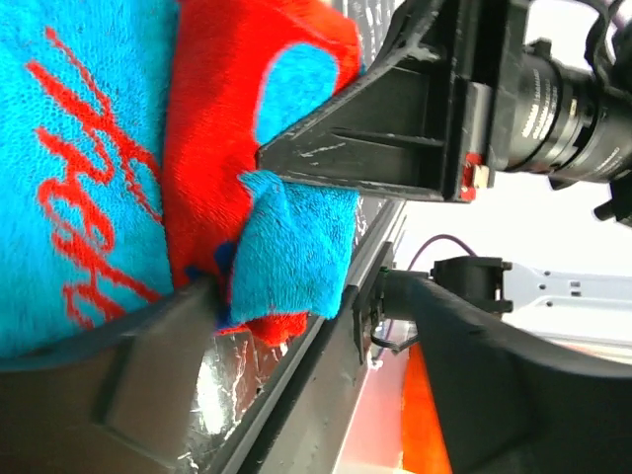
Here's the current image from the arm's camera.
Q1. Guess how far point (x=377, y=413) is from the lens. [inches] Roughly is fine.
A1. 21 inches.

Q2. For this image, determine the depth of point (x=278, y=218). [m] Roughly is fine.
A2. 0.14 metres.

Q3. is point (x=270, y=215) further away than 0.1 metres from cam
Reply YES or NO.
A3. YES.

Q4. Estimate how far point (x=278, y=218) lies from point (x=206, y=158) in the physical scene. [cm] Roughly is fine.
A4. 3 centimetres.

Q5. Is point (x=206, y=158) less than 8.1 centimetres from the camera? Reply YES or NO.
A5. NO.

